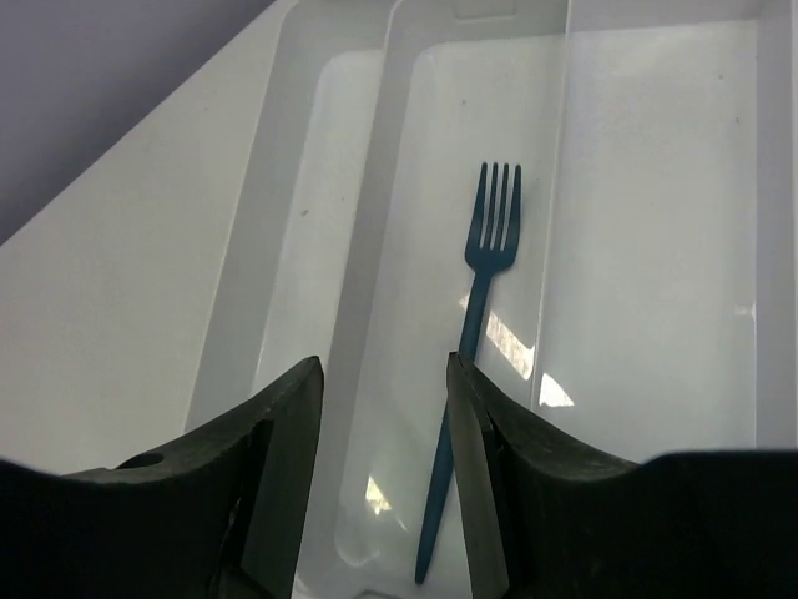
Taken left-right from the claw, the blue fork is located 46mm right.
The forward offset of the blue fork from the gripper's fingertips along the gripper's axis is 79mm.
